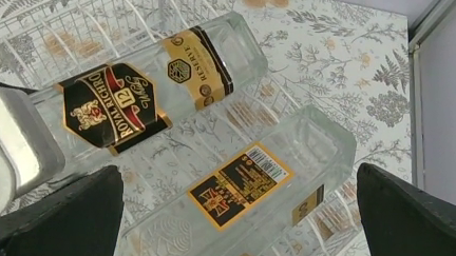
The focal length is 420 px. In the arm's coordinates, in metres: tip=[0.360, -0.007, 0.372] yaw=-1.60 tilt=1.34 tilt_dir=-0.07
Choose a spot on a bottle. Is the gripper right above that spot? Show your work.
Bottle: pixel (190, 249)
Spot straight below the gripper: (209, 251)
Gap right in the picture ~ -0.013 m
Gap up in the picture ~ 0.002 m
Picture right, in the arm's axes = (cos(yaw), sin(yaw)) = (cos(-1.60), sin(-1.60)) = (-0.029, -1.000)
Picture up, in the arm's axes = (-sin(yaw), cos(yaw)) = (1.000, -0.029)
Move = gap right * picture right + gap up * picture up = -0.013 * (-0.029, -1.000) + 0.002 * (1.000, -0.029) = (0.002, 0.013) m
New position = tip + move = (0.360, -0.007) + (0.002, 0.013) = (0.362, 0.006) m
Length of the move = sqrt(0.002**2 + 0.013**2) = 0.013 m
Lined up (within 0.02 m)? 0.013 < 0.02, so yes
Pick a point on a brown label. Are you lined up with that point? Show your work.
Brown label: pixel (197, 67)
Spot straight below the gripper: (209, 251)
Gap right in the picture ~ -0.015 m
Gap up in the picture ~ 0.131 m
Picture right, in the arm's axes = (cos(yaw), sin(yaw)) = (cos(-1.60), sin(-1.60)) = (-0.029, -1.000)
Picture up, in the arm's axes = (-sin(yaw), cos(yaw)) = (1.000, -0.029)
Move = gap right * picture right + gap up * picture up = -0.015 * (-0.029, -1.000) + 0.131 * (1.000, -0.029) = (0.131, 0.011) m
New position = tip + move = (0.360, -0.007) + (0.131, 0.011) = (0.491, 0.004) m
Length of the move = sqrt(0.131**2 + 0.011**2) = 0.131 m
Lined up (within 0.02 m)? 0.131 >= 0.02, so no
